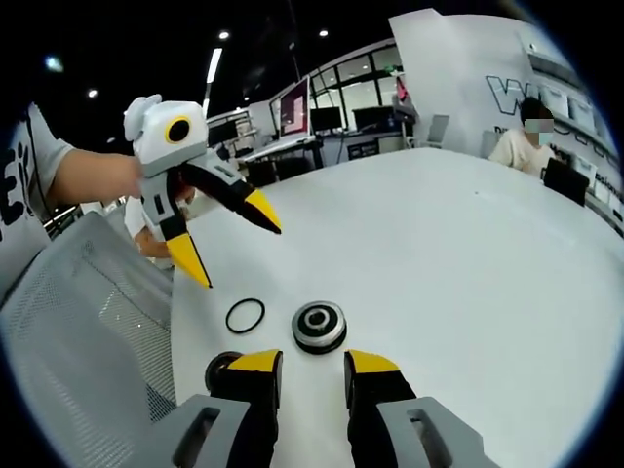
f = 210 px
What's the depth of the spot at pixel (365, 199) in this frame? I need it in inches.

Approx. 14.8 in.

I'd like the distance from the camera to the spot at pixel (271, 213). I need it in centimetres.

Approx. 19.3 cm.

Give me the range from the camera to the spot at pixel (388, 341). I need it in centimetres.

Approx. 14.2 cm.

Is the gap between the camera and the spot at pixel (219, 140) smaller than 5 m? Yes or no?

Yes.

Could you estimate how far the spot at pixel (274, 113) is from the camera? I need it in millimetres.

Approx. 3913 mm.

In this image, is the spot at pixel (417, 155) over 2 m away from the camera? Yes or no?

No.

